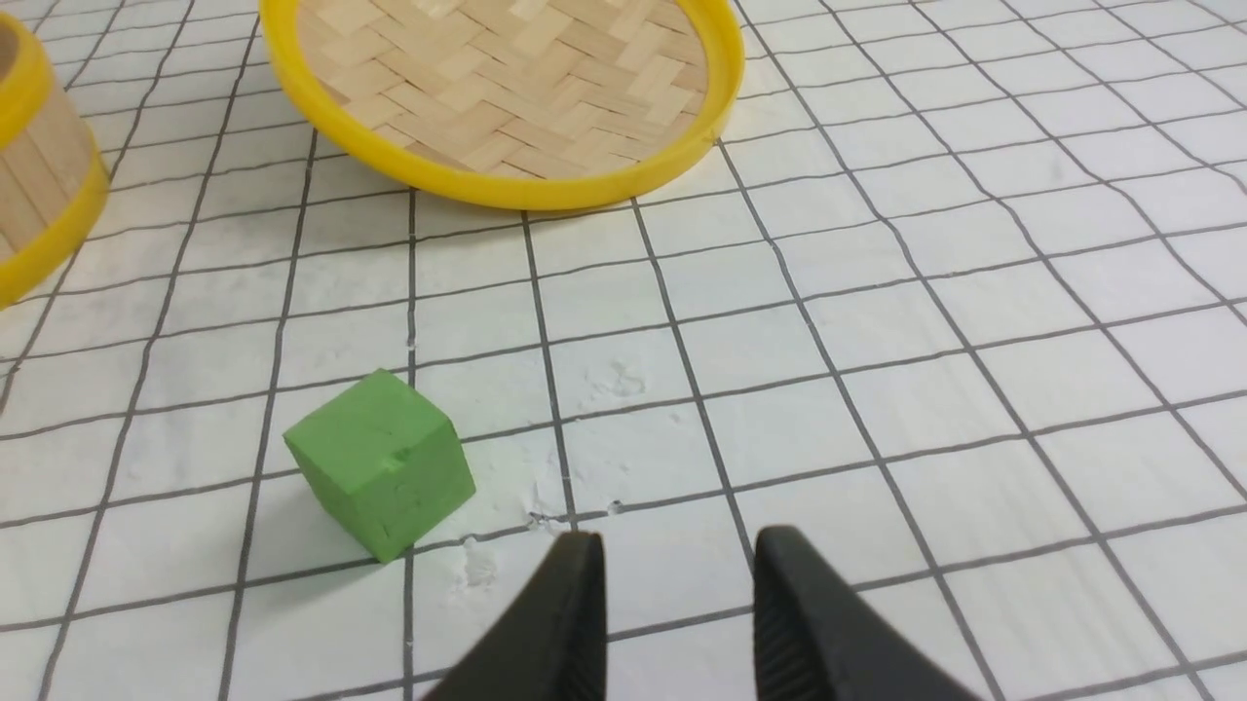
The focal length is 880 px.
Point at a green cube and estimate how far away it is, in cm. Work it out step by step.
Pixel: (375, 463)
Edges: (333, 398), (437, 525)
Size in pixels = √((437 − 333)² + (525 − 398)²) = 164 px
Actual size ≈ 4.8 cm
Distance = focal length × actual size ÷ size in pixels = 880 × 4.8 ÷ 164 = 25.8 cm
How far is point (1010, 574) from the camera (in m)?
0.241
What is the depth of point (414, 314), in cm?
33.7
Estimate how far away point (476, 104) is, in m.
0.406
